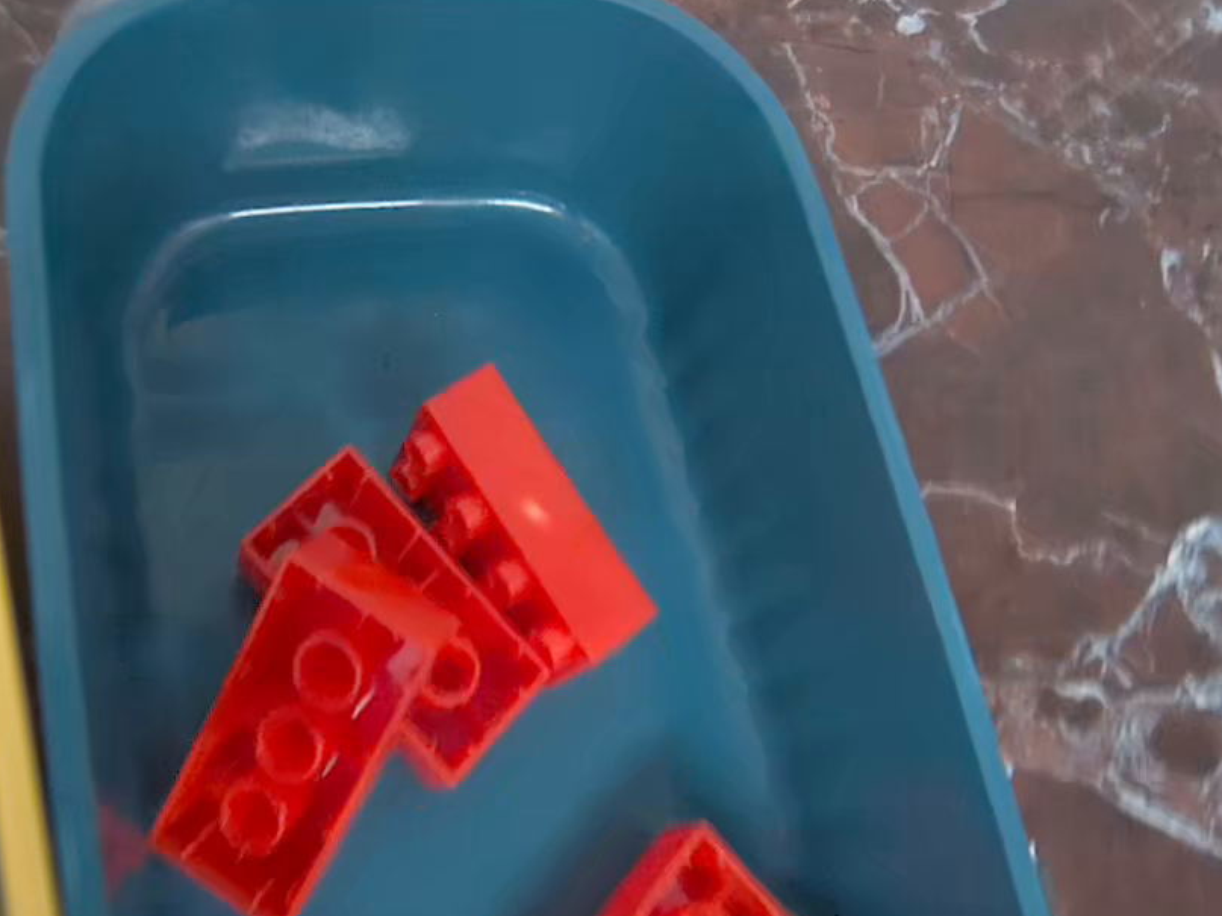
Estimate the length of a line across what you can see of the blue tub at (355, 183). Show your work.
Physical size ≈ 16.6 cm
Opposite edges: (32, 595), (932, 540)
Size in pixels = √((932 - 32)² + (595 - 540)²) = 902 px
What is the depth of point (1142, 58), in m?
0.372
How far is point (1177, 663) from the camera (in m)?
0.296
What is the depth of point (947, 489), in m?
0.293
